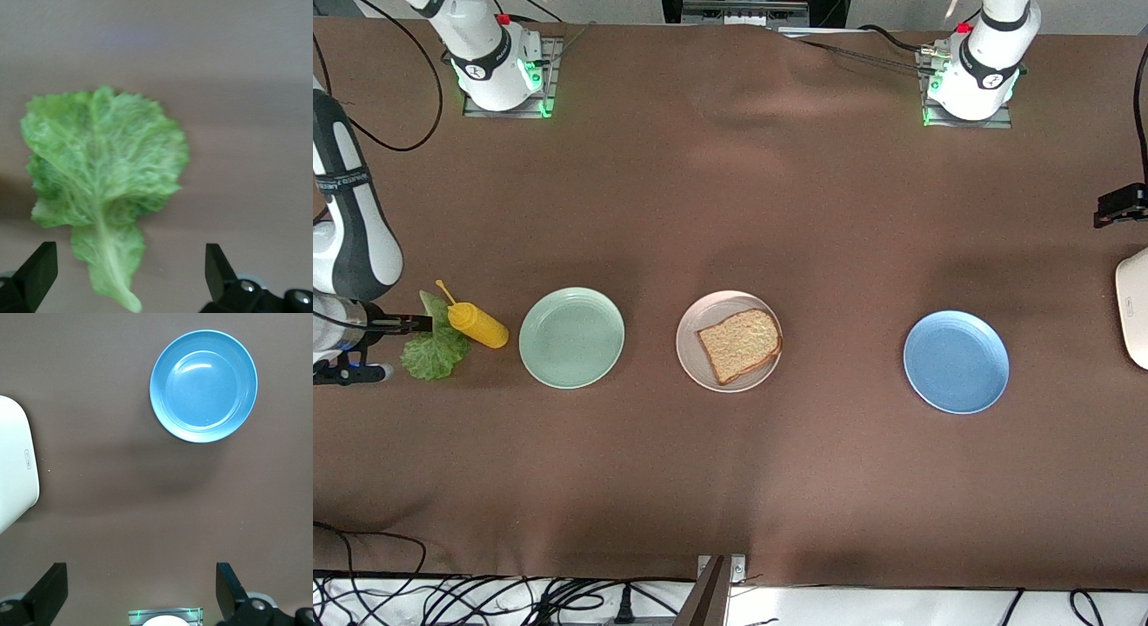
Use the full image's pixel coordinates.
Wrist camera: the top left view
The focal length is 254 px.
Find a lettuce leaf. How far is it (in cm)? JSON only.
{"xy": [103, 189], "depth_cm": 17.6}
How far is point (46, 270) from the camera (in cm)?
13.4
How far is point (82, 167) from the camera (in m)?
0.170
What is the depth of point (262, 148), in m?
0.189
